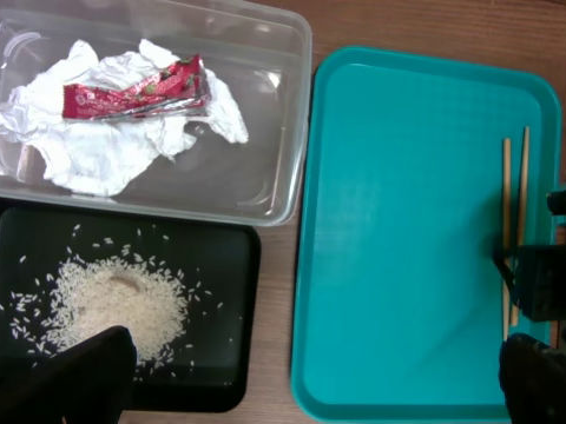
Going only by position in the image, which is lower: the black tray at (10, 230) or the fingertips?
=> In the image, the fingertips appear lower than the black tray at (10, 230).
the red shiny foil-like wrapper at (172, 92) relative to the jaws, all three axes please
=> Shift 5.5 inches left, 0.6 inches up and 12.0 inches forward.
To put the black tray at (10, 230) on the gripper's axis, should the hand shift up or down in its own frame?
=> For pointing at the black tray at (10, 230), the required vertical shift in the gripper's frame is down.
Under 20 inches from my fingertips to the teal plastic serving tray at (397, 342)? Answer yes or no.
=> yes
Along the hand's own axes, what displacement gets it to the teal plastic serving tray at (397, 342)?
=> The TCP reaches the teal plastic serving tray at (397, 342) after a tool-frame translation of 3.5 inches right, 9.9 inches down and 10.1 inches forward.
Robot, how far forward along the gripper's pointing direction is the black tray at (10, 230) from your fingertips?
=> 10.2 inches more.
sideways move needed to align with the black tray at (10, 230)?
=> It comes to 12.2 inches left.
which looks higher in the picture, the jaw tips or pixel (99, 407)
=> The jaw tips are higher in the picture.
